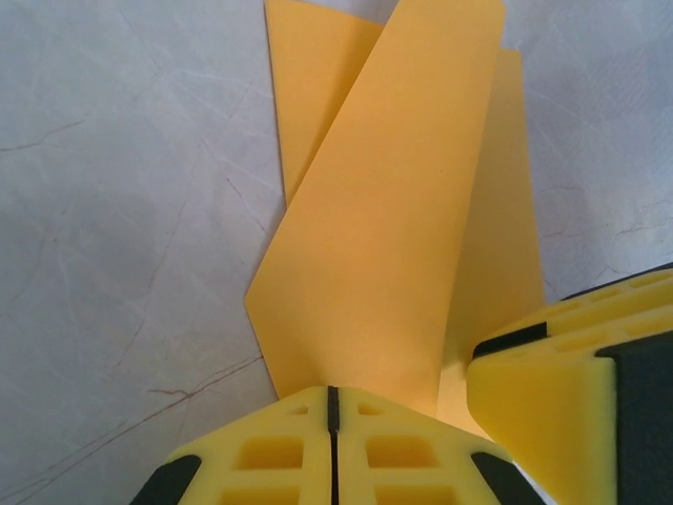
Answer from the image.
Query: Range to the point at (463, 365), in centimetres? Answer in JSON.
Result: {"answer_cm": 12}
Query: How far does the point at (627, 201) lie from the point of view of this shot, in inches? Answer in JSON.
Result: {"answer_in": 7}
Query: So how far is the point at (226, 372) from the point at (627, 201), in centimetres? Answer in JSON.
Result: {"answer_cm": 18}
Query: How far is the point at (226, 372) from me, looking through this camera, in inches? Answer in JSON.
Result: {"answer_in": 3}
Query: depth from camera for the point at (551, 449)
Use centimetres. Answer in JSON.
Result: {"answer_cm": 8}
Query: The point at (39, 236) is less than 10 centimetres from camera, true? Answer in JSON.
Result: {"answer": true}
